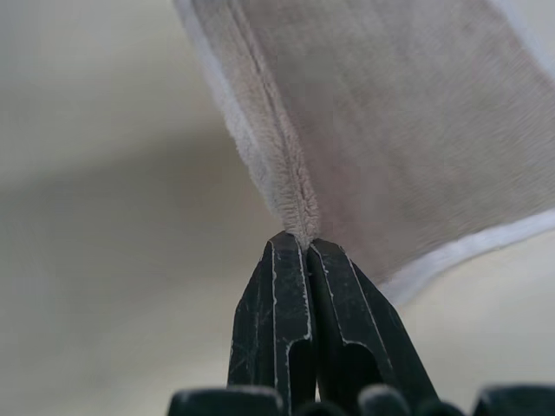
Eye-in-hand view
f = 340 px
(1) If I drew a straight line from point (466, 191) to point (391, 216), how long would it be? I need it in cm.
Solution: 3.7 cm.
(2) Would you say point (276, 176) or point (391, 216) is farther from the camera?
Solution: Point (391, 216).
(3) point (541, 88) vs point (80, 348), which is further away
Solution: Point (541, 88).
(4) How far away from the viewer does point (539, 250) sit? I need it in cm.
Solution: 15.5 cm.
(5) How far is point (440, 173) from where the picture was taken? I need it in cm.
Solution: 14.2 cm.
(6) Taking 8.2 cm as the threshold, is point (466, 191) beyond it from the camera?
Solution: Yes.
